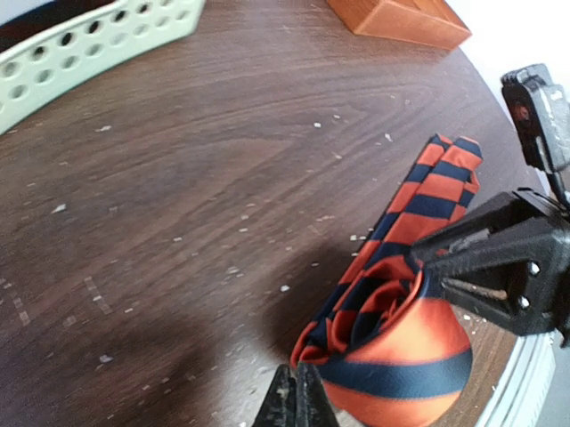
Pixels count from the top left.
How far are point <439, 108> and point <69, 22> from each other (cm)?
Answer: I get 32.8 cm.
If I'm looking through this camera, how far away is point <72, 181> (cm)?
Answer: The camera is 11.4 cm from point <72, 181>.
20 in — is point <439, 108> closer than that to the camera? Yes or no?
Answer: yes
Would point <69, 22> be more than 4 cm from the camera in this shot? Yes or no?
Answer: yes
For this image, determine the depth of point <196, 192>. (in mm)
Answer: The depth is 142 mm.
